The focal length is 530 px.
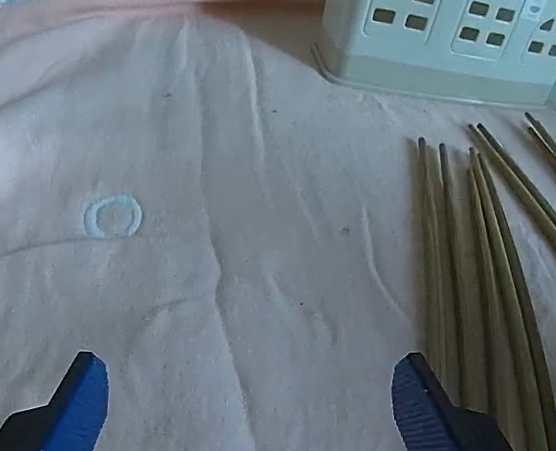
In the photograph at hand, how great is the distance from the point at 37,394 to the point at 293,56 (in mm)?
280

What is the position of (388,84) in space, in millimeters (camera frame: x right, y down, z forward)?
(75, -95, 342)

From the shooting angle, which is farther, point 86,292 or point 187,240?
point 187,240

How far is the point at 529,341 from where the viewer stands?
211mm

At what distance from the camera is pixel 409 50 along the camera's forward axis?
0.325 meters

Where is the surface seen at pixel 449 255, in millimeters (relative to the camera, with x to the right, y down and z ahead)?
(82, 14, 244)

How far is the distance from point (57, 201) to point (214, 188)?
0.074m

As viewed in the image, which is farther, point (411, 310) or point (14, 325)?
point (411, 310)

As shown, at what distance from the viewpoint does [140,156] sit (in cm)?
25.5

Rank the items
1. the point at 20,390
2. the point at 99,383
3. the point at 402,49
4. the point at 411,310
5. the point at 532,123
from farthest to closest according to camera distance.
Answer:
the point at 532,123 > the point at 402,49 > the point at 411,310 > the point at 20,390 > the point at 99,383

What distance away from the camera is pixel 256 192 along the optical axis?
0.823ft

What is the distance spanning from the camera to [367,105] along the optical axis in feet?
1.073

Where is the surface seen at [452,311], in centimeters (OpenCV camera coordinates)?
(7.7, 3.8, 22.0)

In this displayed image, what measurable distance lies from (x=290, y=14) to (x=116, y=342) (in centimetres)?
32.0

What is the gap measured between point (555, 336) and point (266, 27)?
0.294 m

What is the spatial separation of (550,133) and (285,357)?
283 mm

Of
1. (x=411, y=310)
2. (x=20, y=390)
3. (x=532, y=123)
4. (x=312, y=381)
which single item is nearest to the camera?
(x=20, y=390)

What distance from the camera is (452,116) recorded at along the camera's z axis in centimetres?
33.8

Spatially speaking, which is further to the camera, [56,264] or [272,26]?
[272,26]

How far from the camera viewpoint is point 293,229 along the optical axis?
23.8cm

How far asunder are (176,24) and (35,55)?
0.354ft

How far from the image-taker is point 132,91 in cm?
29.3

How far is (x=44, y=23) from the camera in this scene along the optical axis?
33.1 centimetres
